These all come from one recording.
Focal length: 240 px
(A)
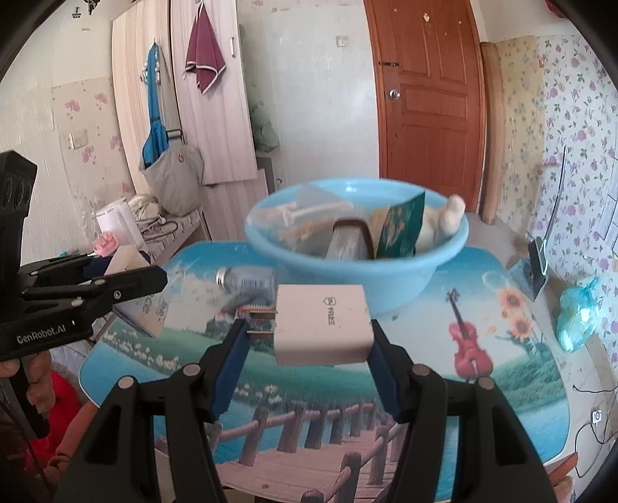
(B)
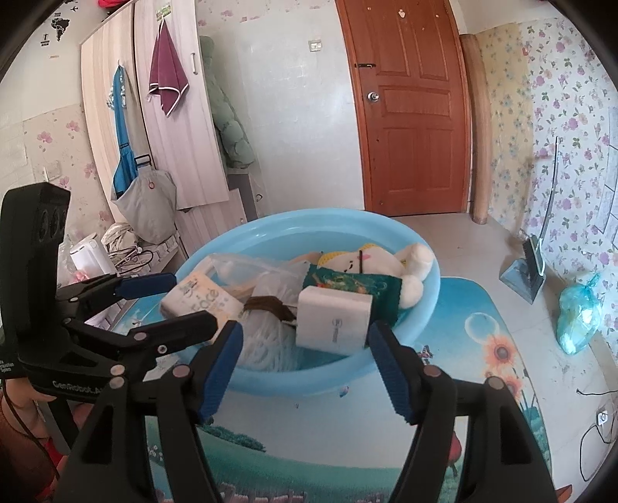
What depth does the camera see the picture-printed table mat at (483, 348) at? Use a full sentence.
Seen from the camera, the picture-printed table mat at (483, 348) lies at a depth of 19.0 cm.
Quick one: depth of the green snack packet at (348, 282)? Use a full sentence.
From where the picture was taken, the green snack packet at (348, 282) is about 16.0 cm away.
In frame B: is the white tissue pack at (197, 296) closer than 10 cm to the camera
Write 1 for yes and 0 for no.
0
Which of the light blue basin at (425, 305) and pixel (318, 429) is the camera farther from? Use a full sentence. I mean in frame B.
Between the light blue basin at (425, 305) and pixel (318, 429), the object deeper in the scene is pixel (318, 429).
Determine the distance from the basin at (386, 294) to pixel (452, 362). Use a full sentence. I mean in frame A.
distance from the basin at (386, 294) to pixel (452, 362) is roughly 9.6 cm
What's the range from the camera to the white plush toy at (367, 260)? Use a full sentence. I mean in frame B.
The depth at the white plush toy at (367, 260) is 18.6 cm.
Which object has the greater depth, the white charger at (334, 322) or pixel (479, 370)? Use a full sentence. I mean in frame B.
Of the white charger at (334, 322) and pixel (479, 370), the one with the larger depth is pixel (479, 370).
